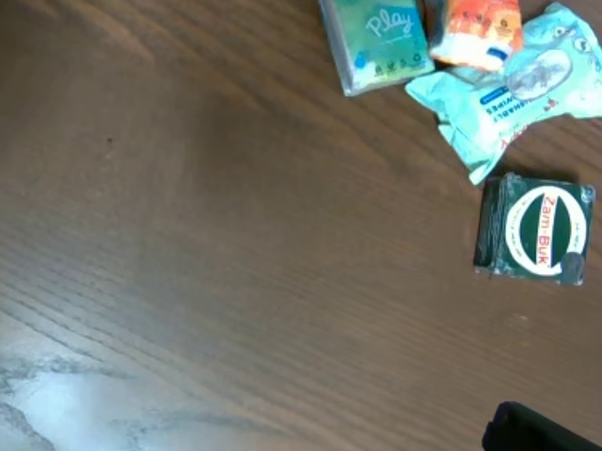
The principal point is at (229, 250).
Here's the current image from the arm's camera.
Tell me the coordinates of the dark green packet in the camera's frame of reference, where the axes are x right, y up, z forward, in mm.
(189, 22, 322)

